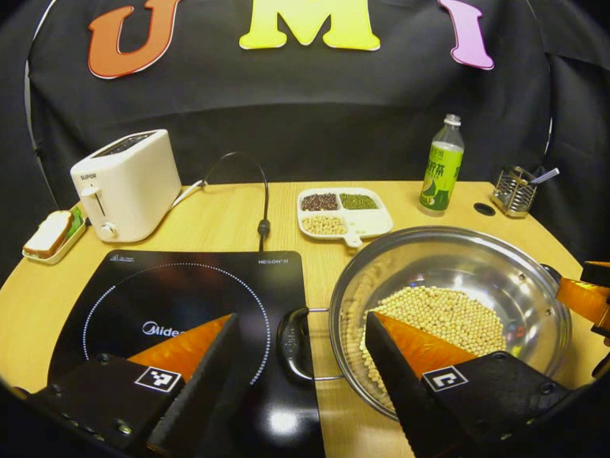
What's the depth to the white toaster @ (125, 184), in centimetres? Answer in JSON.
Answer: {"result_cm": 30.3}
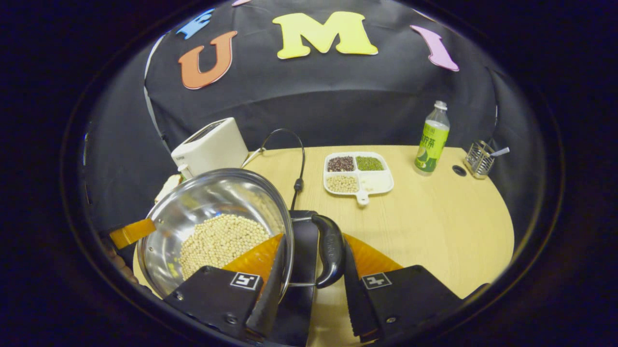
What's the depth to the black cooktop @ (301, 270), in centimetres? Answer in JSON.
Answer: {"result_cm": 15.9}
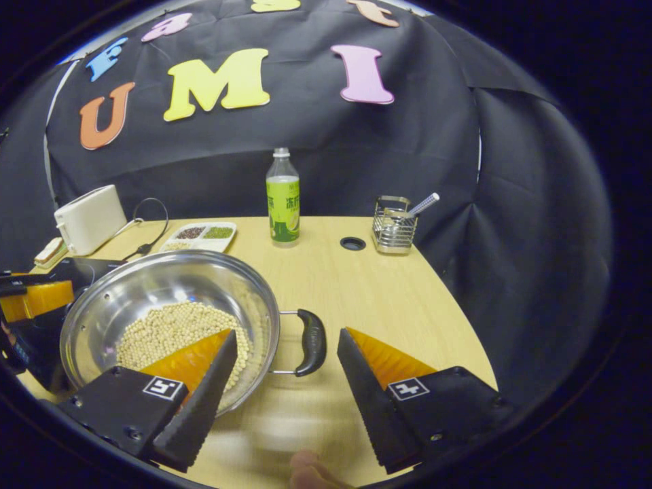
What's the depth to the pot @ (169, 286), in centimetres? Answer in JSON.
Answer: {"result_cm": 25.7}
